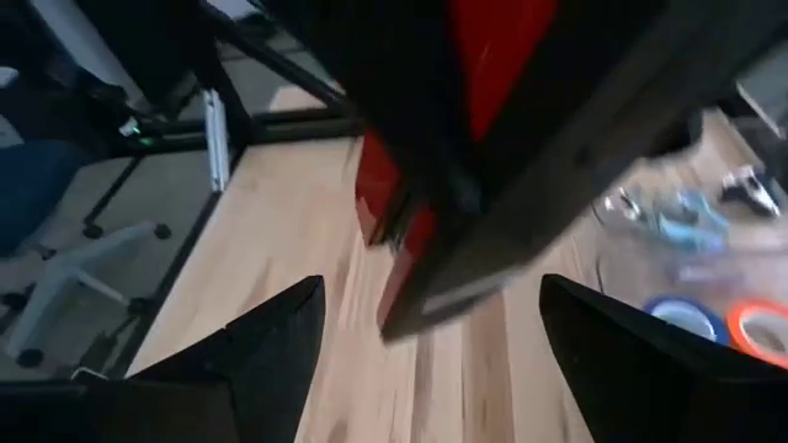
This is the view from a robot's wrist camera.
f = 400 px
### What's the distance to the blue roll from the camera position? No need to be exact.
327 millimetres.

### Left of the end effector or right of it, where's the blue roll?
Right.

